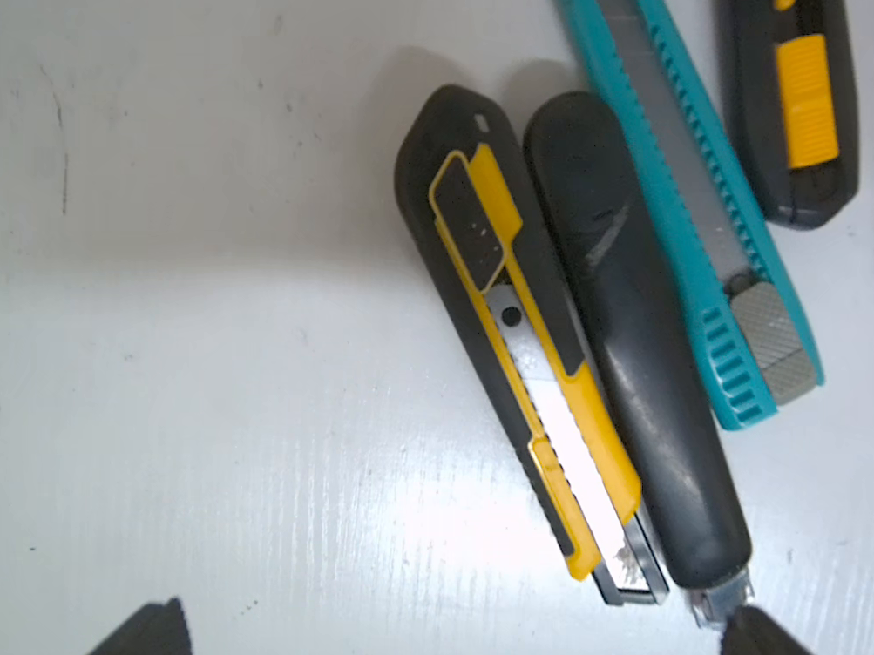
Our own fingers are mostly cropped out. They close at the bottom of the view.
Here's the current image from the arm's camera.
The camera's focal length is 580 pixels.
> Tell me the sideways offset of the yellow-and-black cutter at pixel (469, 207) relative to the end effector.
Roughly 0.4 centimeters to the right.
> At what distance from the camera does the yellow-and-black cutter at pixel (469, 207) appear?
The yellow-and-black cutter at pixel (469, 207) sits about 15.3 centimeters away.
> image from the wrist: is it up or down to get on the yellow-and-black cutter at pixel (469, 207)
The answer is up.
